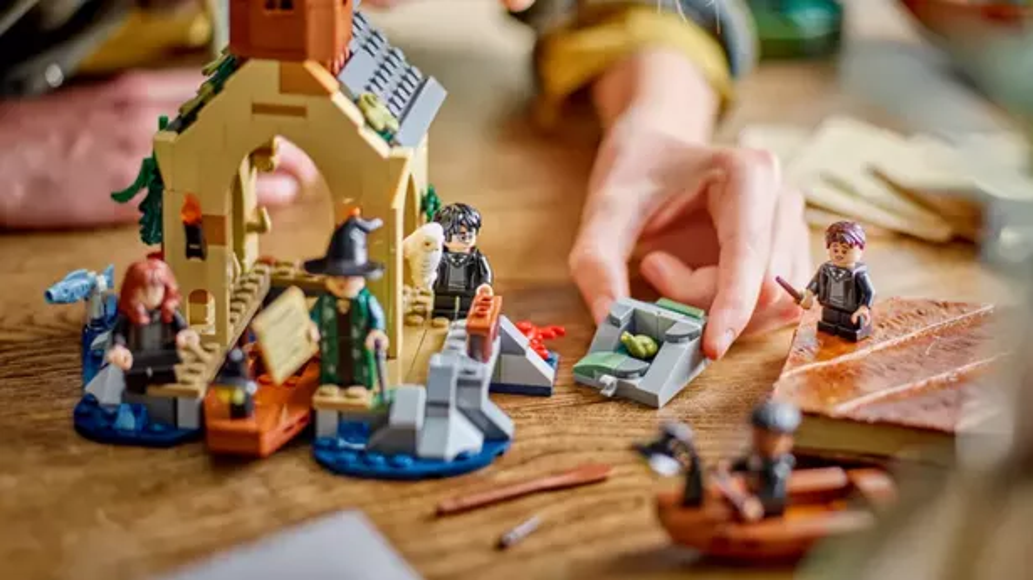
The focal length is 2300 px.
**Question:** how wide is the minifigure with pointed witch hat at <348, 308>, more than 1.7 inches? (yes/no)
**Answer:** no

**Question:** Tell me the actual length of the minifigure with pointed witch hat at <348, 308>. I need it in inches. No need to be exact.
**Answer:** 2

